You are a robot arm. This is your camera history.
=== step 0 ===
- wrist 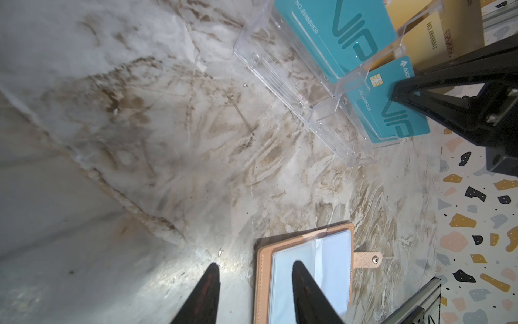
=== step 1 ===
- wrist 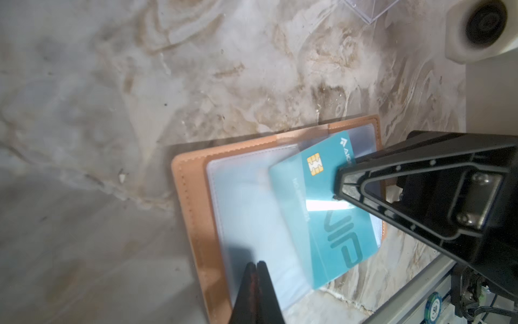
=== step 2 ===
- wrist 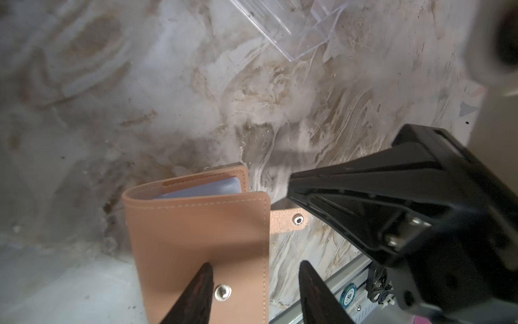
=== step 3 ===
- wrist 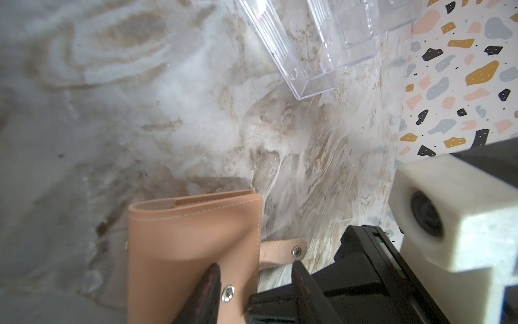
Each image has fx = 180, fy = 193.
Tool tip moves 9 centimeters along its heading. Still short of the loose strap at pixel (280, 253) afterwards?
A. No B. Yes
A
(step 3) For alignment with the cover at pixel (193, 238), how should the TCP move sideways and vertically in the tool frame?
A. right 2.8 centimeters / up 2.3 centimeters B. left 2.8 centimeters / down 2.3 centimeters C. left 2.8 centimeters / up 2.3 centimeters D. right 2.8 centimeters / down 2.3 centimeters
C
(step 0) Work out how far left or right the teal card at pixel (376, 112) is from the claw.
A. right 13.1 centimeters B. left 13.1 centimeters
A
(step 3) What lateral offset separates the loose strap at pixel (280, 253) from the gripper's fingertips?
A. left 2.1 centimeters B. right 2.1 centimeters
B
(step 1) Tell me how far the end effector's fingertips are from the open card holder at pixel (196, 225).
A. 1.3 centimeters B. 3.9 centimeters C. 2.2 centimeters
B
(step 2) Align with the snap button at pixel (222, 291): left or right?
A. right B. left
B
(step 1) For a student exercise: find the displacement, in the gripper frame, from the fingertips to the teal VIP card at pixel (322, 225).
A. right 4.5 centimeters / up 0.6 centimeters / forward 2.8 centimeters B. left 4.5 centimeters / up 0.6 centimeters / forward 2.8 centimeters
A
